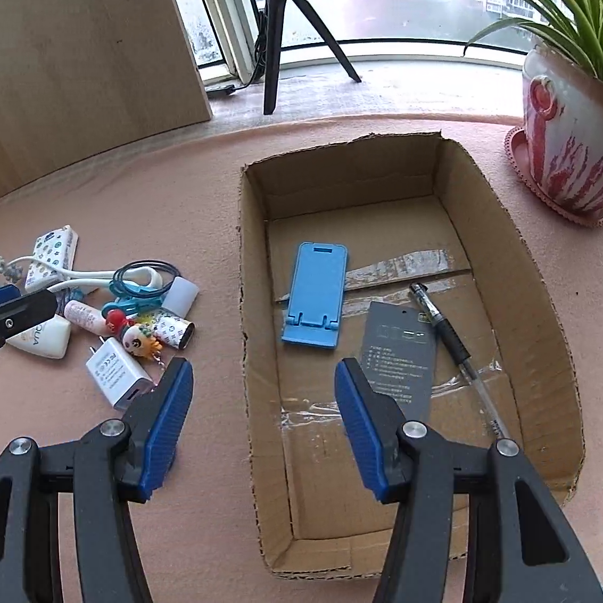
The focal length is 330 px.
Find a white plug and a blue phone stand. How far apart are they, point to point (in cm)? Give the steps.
White plug: pixel (117, 374), depth ≈ 21.6 cm
Blue phone stand: pixel (314, 300), depth ≈ 22.2 cm
Difference in the image plane ≈ 15.1 cm
Depth difference = 22.2 − 21.6 = 0.6 cm
Total distance = √(difference in the image plane² + depth difference²) = √(15.1² + 0.6²) = 15.1 cm
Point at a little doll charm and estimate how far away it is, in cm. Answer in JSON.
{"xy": [139, 340], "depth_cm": 22.7}
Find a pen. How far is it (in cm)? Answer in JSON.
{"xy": [458, 348], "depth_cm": 17.8}
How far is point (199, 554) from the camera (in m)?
0.159
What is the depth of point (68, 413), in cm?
23.2
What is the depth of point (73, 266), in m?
0.319
